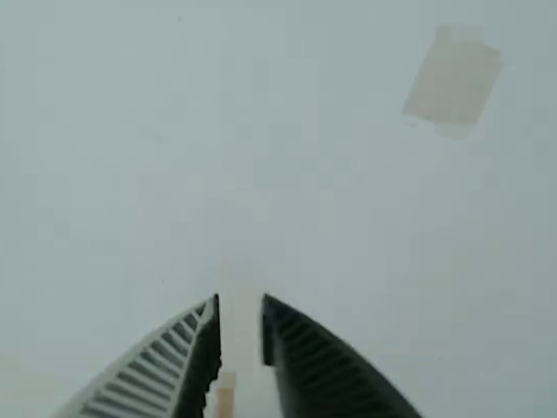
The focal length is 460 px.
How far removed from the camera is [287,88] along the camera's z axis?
310 mm

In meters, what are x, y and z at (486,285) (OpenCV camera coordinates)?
(0.180, 0.066, 0.407)

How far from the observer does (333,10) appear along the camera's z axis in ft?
0.953

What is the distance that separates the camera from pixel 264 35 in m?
0.294

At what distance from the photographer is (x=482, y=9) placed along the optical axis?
0.982 feet

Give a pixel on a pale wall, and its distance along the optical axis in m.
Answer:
[269, 130], 0.323 m

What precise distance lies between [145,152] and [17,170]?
8.9 centimetres

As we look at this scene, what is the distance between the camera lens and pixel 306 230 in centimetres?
36.2

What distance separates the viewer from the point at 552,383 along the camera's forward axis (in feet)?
1.571

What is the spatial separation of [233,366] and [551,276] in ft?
0.955

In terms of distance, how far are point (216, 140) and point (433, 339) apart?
274 millimetres

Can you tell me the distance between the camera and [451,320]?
42.3 cm

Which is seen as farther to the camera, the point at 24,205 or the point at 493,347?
the point at 493,347

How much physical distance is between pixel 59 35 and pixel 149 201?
0.119 metres

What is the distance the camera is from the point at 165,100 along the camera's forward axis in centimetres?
30.5

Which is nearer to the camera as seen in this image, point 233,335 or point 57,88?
point 57,88

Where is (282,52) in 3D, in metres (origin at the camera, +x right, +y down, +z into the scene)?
(0.002, -0.099, 0.299)
